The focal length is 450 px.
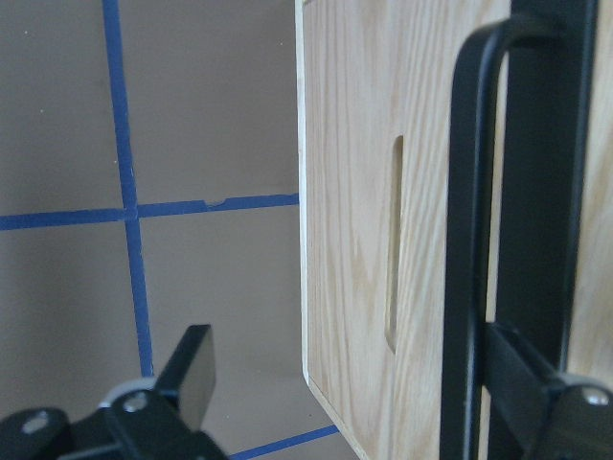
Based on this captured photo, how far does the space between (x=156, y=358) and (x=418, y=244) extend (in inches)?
9.59

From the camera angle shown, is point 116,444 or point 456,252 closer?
point 116,444

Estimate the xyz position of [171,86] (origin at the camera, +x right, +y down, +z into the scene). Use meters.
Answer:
(-0.102, -0.101, 0.320)

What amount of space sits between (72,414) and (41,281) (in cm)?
10.9

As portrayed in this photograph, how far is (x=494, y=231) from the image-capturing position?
0.492ft

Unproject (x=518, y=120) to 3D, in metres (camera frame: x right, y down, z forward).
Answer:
(0.063, -0.033, 0.138)

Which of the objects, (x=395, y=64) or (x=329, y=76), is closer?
(x=395, y=64)

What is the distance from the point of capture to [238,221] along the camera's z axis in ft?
1.180

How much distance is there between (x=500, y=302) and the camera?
149mm

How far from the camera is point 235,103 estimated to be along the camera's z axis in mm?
339

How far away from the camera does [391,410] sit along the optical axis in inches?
10.40

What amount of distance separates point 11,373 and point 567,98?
375 mm

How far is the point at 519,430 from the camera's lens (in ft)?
0.383

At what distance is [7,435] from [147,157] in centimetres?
25.9

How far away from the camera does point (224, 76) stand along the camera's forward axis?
13.05 inches

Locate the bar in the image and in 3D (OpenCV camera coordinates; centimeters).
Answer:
(470, 241), at (4.4, 0.4, 12.7)

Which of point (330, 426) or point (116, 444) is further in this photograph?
point (330, 426)

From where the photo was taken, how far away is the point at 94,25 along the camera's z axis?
293mm
